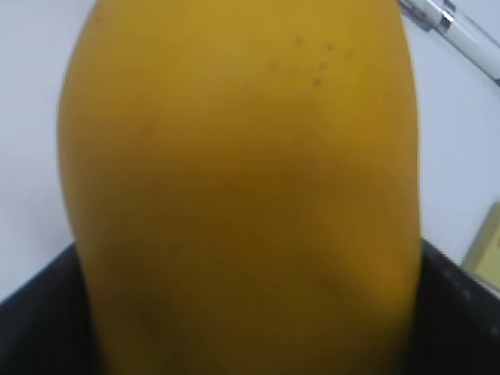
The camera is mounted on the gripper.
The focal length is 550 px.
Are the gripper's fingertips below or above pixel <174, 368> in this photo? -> above
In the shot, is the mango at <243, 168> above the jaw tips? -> yes
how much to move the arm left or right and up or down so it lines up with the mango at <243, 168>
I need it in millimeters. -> left by 2 and up by 42
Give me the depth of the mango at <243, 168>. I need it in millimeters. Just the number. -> 78
